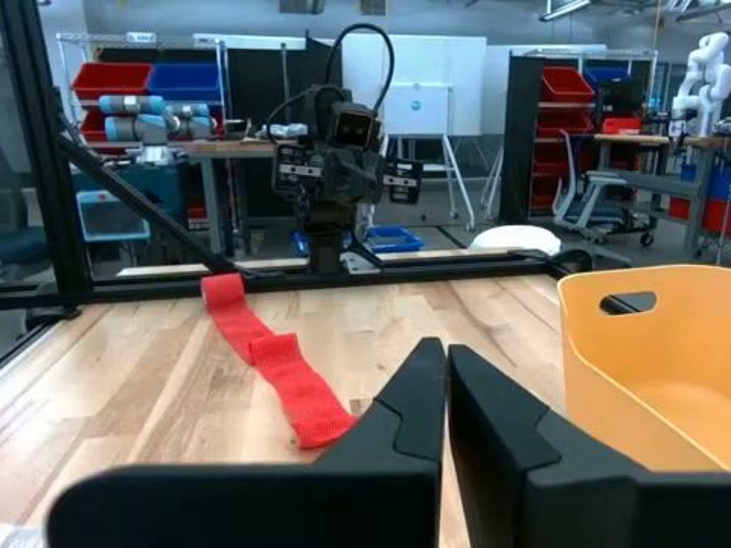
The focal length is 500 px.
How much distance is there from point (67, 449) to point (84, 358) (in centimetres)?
17.5

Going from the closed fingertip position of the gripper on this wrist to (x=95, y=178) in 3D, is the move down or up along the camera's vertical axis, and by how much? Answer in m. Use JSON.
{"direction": "up", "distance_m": 0.146}

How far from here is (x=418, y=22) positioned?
15.336 ft

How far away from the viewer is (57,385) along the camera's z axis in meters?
0.50

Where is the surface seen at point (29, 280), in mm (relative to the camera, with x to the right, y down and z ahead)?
(-497, 10, 762)

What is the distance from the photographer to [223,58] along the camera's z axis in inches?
141.61

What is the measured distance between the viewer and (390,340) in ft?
1.88

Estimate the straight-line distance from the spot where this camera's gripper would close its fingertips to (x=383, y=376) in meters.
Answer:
0.40

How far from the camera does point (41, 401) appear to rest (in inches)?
18.66

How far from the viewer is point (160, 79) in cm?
358.2

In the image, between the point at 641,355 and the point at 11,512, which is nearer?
the point at 11,512

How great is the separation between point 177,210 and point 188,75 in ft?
5.61

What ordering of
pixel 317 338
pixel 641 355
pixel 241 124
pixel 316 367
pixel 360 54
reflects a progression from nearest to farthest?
1. pixel 641 355
2. pixel 316 367
3. pixel 317 338
4. pixel 241 124
5. pixel 360 54

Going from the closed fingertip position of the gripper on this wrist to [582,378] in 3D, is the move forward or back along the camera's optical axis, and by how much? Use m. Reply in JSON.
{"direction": "forward", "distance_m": 0.252}

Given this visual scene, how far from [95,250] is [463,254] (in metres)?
2.16

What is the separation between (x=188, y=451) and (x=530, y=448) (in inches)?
15.23

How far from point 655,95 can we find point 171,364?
5143 millimetres

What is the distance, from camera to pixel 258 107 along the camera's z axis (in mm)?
3697

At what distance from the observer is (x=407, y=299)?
0.70 meters

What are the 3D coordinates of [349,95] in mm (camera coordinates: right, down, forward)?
(-20, -233, 645)

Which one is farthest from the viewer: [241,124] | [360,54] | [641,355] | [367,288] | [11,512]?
[360,54]

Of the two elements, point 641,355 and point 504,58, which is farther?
point 504,58

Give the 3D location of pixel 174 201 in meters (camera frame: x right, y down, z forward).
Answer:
(-0.876, -0.334, 2.334)

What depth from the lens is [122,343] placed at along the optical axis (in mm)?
589

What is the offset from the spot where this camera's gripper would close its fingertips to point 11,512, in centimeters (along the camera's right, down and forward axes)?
(-25.2, 13.8, 23.1)

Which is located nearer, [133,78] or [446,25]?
[133,78]

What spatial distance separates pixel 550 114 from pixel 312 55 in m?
2.01
